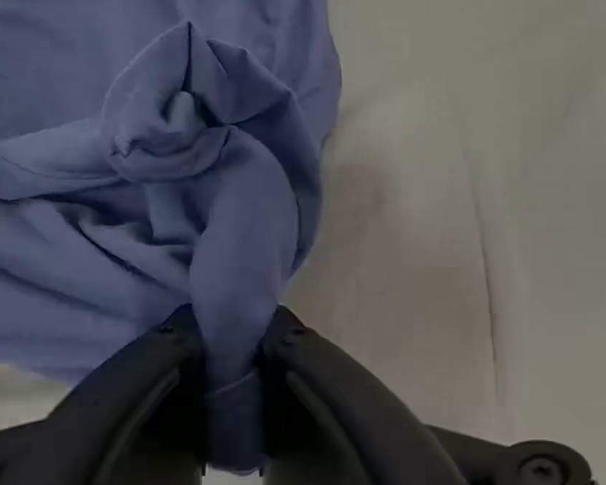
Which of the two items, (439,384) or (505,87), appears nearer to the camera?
(439,384)

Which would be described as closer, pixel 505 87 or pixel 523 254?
pixel 523 254

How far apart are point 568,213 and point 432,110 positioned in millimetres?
88

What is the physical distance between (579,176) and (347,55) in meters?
0.143

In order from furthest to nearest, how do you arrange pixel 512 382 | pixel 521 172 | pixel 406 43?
pixel 406 43
pixel 521 172
pixel 512 382

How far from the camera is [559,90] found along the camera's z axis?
0.202 metres

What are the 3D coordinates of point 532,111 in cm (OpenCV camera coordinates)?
(12.8, -6.3, 19.8)

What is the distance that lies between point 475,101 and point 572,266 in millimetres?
98

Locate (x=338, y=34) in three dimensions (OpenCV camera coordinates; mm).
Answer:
(23, -117, 214)

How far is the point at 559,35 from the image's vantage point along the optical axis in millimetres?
216

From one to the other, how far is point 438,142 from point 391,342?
9.6 cm

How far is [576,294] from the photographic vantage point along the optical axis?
169 millimetres

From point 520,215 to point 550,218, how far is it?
0.018 metres

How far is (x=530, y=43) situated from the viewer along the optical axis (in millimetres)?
213

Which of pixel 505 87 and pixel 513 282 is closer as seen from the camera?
pixel 513 282

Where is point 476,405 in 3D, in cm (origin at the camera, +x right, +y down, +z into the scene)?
(7.1, 7.0, 15.6)

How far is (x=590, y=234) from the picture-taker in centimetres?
17.8

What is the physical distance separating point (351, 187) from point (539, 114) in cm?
11.7

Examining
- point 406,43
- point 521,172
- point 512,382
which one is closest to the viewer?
point 512,382

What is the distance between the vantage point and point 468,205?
0.182 m

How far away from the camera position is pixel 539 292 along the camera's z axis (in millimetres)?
170

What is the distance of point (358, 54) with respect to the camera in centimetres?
20.9

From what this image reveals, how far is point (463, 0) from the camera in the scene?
22.5 centimetres
